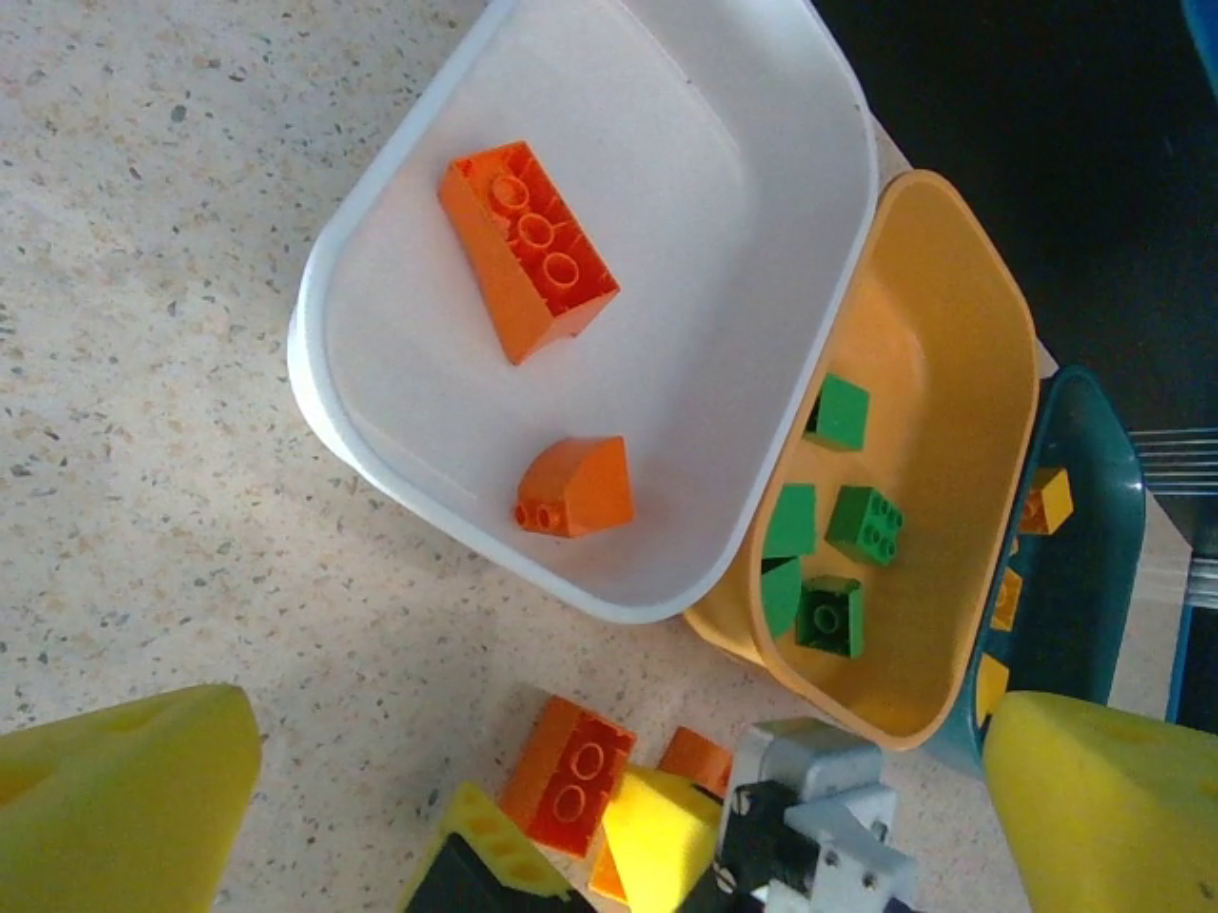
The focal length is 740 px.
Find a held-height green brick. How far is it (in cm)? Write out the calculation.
Position in the image: (864, 524)
Edges: (857, 559), (876, 489)
Size in pixels = √((876 − 857)² + (559 − 489)²) = 73 px
True size ≈ 3.7 cm
Depth = focal length × true size / size in pixels = 740 × 3.7 / 73 = 37.5 cm
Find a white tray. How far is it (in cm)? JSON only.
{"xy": [699, 132], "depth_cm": 33.2}
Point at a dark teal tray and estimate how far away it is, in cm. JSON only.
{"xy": [1062, 645], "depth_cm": 47.3}
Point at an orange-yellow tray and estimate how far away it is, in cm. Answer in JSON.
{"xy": [933, 328], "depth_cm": 41.7}
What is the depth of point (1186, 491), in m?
0.659
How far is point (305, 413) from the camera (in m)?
0.231
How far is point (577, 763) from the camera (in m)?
0.274
